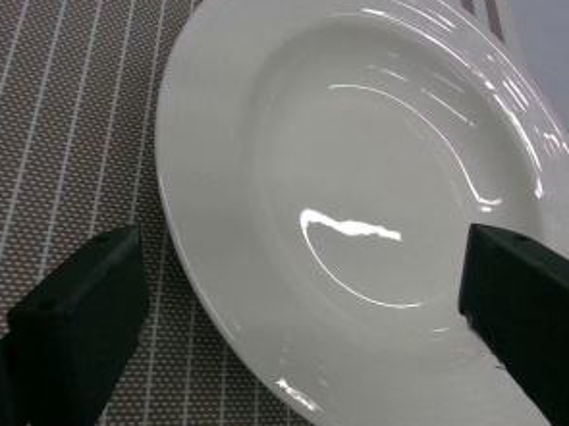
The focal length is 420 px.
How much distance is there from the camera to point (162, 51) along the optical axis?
0.18m

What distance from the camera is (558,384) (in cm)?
7.2

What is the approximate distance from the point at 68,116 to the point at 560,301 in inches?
6.16

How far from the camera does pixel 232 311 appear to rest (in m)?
0.12

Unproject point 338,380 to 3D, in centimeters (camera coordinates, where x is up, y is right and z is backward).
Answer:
(-5.2, 1.7, -13.0)

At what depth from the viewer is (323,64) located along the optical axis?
192mm

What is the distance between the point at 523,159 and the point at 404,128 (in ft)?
0.21

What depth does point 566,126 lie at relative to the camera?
29.5 cm

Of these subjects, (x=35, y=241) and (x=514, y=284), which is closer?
(x=514, y=284)

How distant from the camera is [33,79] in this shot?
149 millimetres

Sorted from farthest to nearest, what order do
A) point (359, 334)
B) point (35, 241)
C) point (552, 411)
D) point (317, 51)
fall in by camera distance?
point (317, 51)
point (359, 334)
point (35, 241)
point (552, 411)

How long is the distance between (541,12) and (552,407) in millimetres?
354

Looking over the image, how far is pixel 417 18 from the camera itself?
20.9cm

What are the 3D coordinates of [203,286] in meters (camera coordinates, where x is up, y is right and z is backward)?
(-0.021, -0.023, -0.119)

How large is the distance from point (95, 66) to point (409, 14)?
0.15 m

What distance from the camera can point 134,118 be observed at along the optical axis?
0.16 meters

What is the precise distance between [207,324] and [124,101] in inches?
3.61

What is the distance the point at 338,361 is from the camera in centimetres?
13.5

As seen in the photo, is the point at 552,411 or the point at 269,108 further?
the point at 269,108

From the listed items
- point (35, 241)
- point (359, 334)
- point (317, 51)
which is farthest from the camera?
point (317, 51)

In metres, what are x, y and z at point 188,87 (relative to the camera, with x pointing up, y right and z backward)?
(0.041, -0.032, -0.138)

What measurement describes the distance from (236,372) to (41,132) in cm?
10.9

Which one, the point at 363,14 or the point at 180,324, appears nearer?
the point at 180,324
